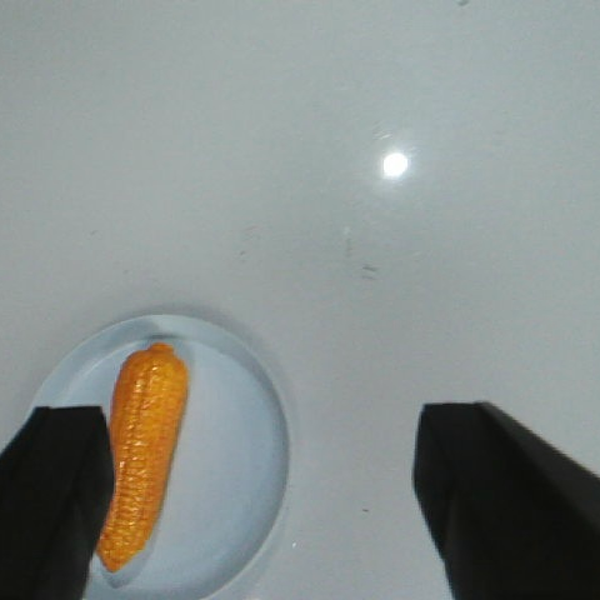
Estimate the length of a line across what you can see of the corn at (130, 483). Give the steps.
True size: about 13.9 cm
Endpoints: (111, 571), (161, 342)
Apparent size = sqrt((161 - 111)^2 + (571 - 342)^2) = 234 px
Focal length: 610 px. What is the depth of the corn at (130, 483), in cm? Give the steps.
Depth = focal length * true size / apparent size = 610 * 13.9 / 234 = 36.2 cm
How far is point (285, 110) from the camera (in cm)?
46.9
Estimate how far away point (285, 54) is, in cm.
48.2
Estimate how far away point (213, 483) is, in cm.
39.9
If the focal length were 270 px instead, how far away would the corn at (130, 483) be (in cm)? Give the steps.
Depth = focal length * true size / apparent size = 270 * 13.9 / 234 = 16.0 cm
